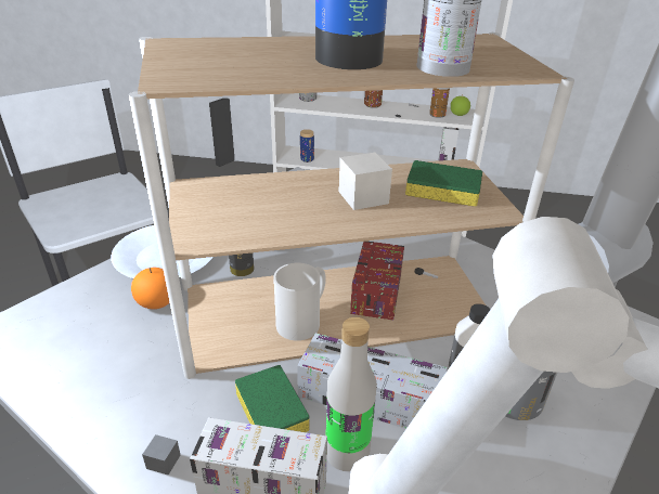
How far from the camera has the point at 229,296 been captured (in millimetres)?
1001

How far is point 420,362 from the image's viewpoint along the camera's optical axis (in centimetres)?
78.9

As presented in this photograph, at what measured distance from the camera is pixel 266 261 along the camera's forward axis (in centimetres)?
109.7

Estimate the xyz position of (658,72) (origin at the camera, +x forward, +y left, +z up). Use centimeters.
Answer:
(69.2, -41.7, 22.2)

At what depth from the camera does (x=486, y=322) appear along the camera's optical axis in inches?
15.30

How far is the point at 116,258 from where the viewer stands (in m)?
1.066

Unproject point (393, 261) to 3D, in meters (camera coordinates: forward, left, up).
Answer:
(0.976, -0.114, -0.026)

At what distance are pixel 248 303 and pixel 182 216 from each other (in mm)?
233

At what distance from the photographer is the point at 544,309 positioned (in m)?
0.325

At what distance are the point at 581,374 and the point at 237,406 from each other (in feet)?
1.581

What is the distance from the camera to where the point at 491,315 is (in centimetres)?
38.3

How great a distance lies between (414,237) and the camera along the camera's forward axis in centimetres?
117.8

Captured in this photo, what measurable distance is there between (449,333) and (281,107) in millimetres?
1566

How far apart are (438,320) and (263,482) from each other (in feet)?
1.460

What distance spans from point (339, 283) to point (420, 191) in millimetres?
260

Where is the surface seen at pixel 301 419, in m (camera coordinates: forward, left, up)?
(0.750, 0.037, -0.234)

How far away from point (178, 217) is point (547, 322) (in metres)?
0.600

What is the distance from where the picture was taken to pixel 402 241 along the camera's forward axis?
1166 mm
